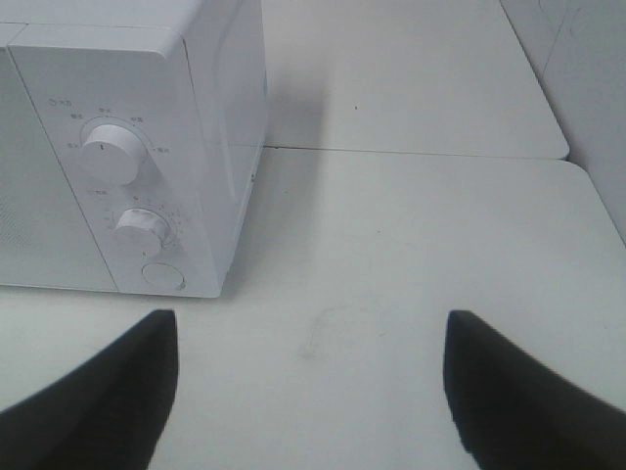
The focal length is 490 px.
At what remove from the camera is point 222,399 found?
390 mm

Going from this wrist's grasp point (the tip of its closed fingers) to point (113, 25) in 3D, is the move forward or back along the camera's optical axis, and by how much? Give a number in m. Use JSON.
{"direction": "forward", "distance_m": 0.175}

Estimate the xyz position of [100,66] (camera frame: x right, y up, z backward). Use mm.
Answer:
(-122, 86, -282)

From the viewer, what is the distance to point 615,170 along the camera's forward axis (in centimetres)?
53.2

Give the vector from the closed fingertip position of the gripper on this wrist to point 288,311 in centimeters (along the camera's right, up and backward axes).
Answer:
(-2.4, -5.6, -32.7)

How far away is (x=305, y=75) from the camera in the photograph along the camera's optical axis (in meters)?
0.750

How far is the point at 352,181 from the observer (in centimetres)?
57.6

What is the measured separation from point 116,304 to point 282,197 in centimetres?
20.6

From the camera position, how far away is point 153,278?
42.5cm

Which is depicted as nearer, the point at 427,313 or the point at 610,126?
the point at 427,313

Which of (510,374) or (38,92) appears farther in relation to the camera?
(38,92)

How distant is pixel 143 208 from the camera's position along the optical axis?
0.362m

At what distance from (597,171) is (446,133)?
0.179 m

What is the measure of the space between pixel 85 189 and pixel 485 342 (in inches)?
12.83

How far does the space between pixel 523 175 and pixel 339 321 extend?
304 mm

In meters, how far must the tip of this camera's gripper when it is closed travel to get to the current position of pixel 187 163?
0.236

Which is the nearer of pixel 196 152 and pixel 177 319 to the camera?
pixel 196 152

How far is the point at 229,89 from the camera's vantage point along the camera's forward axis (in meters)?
0.413

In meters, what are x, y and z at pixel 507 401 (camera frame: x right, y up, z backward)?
(0.036, -0.034, -0.091)

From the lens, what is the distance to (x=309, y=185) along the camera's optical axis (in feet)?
1.874

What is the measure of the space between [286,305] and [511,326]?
0.663ft

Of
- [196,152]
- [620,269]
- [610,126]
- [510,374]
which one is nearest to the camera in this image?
[510,374]

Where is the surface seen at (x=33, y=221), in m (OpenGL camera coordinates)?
(-0.219, -0.004, -0.386)

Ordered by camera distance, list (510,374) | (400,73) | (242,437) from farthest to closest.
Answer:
(400,73)
(242,437)
(510,374)

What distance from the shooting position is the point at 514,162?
603 mm

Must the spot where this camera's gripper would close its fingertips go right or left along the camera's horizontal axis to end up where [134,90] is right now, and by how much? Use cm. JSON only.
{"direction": "left", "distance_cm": 10.7}

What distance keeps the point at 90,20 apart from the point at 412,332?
1.121ft
